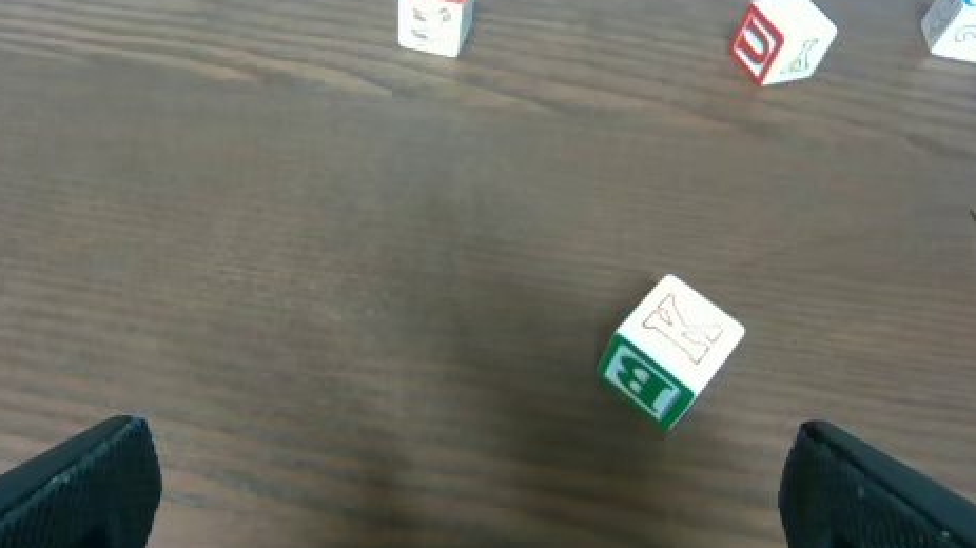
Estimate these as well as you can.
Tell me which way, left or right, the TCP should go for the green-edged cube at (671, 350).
right

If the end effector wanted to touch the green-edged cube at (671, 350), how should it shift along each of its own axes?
right 2.5 inches, down 2.1 inches, forward 3.7 inches

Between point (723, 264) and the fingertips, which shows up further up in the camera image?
point (723, 264)

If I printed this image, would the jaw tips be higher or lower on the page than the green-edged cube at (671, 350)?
lower

